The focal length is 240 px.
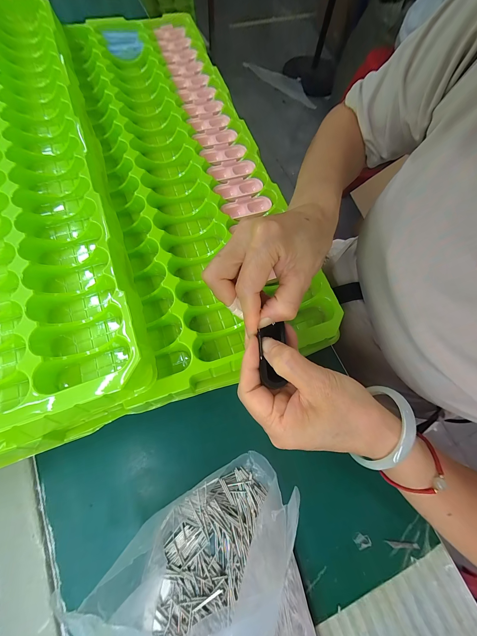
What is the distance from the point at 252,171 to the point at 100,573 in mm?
425

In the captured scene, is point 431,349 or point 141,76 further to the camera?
point 141,76

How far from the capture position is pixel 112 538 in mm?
186

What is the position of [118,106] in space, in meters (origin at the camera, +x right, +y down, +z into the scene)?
(-0.156, -0.276, 0.330)

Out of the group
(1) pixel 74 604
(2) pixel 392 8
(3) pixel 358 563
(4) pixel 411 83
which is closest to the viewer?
(1) pixel 74 604

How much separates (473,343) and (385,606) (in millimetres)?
216

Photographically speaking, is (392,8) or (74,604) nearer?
(74,604)

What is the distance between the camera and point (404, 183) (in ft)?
0.726

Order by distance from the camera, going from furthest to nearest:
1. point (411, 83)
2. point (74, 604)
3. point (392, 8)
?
1. point (392, 8)
2. point (411, 83)
3. point (74, 604)

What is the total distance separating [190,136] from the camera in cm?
32.8

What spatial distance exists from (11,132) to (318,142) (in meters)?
0.335

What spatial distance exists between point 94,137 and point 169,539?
1.426 ft

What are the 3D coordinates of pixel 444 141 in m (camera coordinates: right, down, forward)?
(0.159, -0.136, 0.192)

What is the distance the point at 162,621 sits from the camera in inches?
6.74

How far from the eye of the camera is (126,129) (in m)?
0.318

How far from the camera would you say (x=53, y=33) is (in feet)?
1.088

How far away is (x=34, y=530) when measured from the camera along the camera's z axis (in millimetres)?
190

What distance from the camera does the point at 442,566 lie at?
0.199 meters

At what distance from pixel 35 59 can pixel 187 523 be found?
0.571m

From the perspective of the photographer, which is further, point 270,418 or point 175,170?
point 175,170

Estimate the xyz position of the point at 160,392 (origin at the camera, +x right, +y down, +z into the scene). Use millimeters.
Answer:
(-67, 65, 208)

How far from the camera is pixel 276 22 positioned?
1.712 metres
